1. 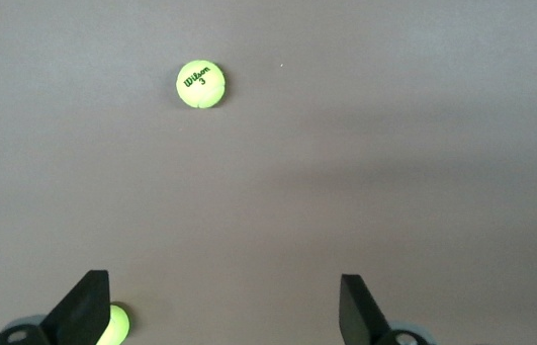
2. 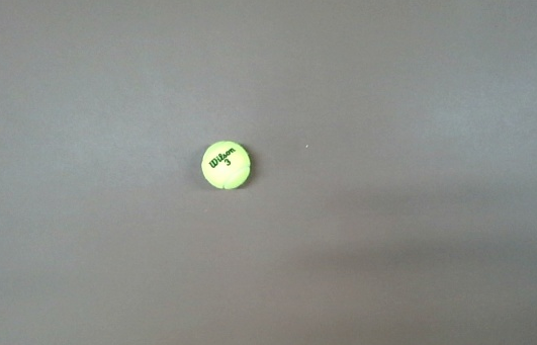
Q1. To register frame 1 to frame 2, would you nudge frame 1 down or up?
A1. Down

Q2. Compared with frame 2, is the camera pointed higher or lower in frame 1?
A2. Lower

